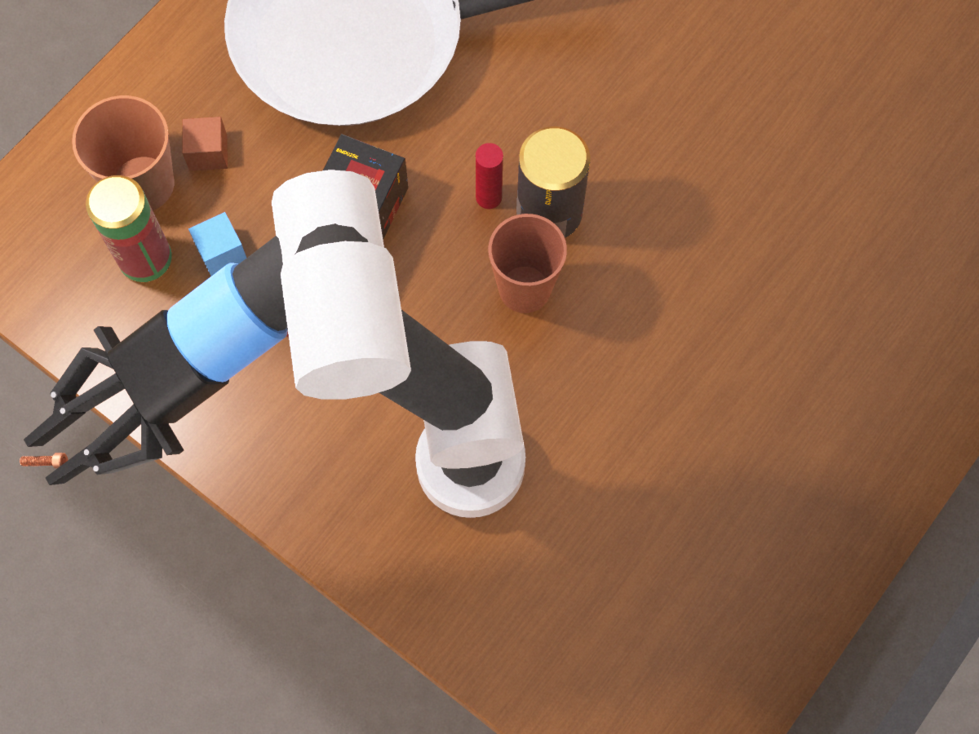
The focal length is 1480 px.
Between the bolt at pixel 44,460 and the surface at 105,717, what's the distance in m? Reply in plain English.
The straight-line distance between the bolt at pixel 44,460 and the surface at 105,717 is 0.87 metres.
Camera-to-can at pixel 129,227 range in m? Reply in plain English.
The distance between the camera and the can at pixel 129,227 comes out to 1.34 metres.
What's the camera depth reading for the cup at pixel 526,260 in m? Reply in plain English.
The cup at pixel 526,260 appears at a camera distance of 1.44 metres.
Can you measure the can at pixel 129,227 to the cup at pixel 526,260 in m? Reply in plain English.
The estimated distance from the cup at pixel 526,260 to the can at pixel 129,227 is 0.38 metres.
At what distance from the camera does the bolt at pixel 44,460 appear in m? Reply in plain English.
In camera coordinates, the bolt at pixel 44,460 has a depth of 1.16 metres.
